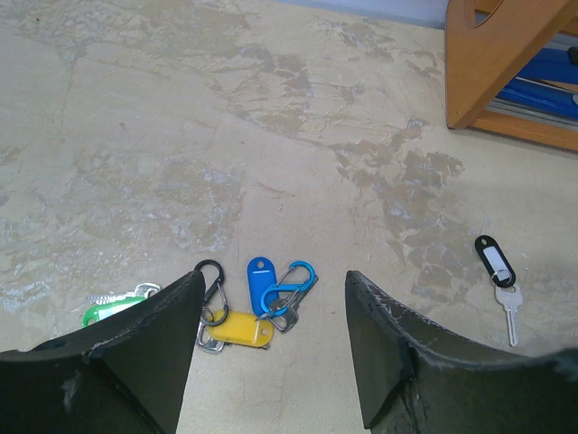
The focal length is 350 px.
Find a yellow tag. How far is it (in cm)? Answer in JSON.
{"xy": [239, 329], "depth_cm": 25.7}
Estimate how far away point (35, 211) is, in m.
0.272
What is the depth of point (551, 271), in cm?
31.2
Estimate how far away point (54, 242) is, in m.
0.266
